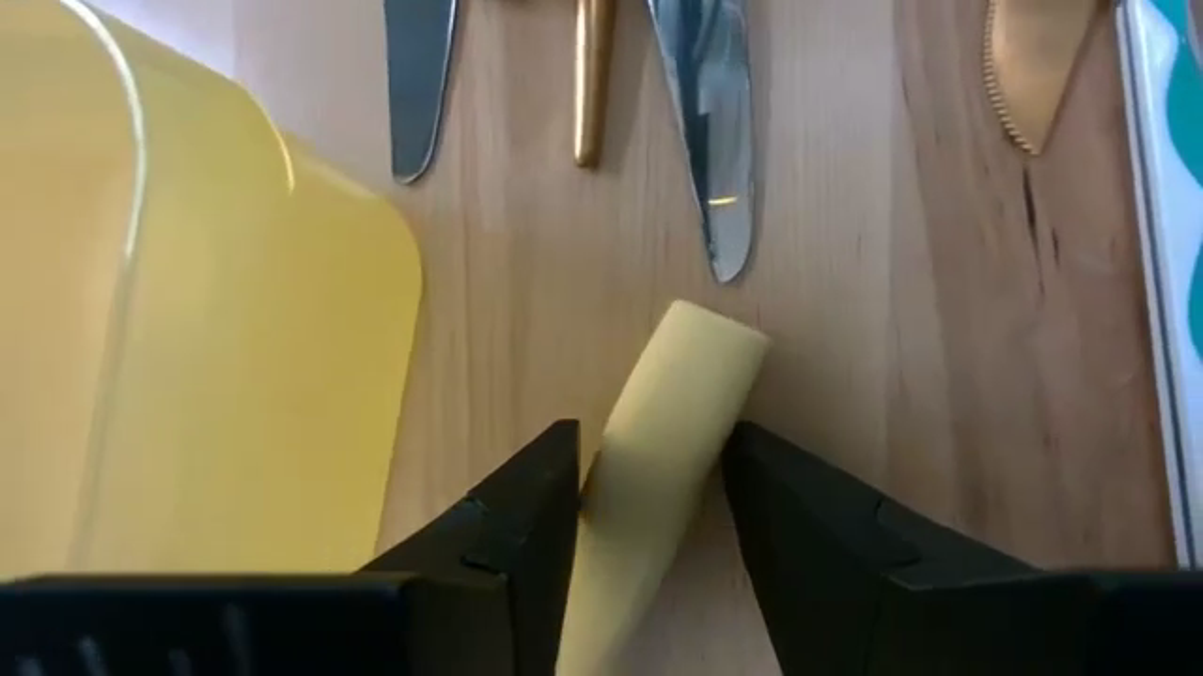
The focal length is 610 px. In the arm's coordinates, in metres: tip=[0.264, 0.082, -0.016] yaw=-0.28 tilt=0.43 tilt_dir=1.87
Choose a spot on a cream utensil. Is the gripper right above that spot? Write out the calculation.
Cream utensil: pixel (658, 442)
Spot straight below the gripper: (661, 448)
Gap right in the picture ≈ 0.002 m
Gap up in the picture ≈ 0.004 m
Picture right, in the arm's axes = (cos(yaw), sin(yaw)) = (cos(-0.28), sin(-0.28)) = (0.961, -0.276)
Picture up, in the arm's axes = (-sin(yaw), cos(yaw)) = (0.276, 0.961)
Move = gap right × picture right + gap up × picture up = 0.002 × (0.961, -0.276) + 0.004 × (0.276, 0.961) = (0.003, 0.003) m
Target = tip + move = (0.264, 0.082) + (0.003, 0.003) = (0.267, 0.085) m
Length of the move = √(0.003² + 0.003²) = 0.004 m
Lined up (within 0.02 m)? 0.004 < 0.02, so yes
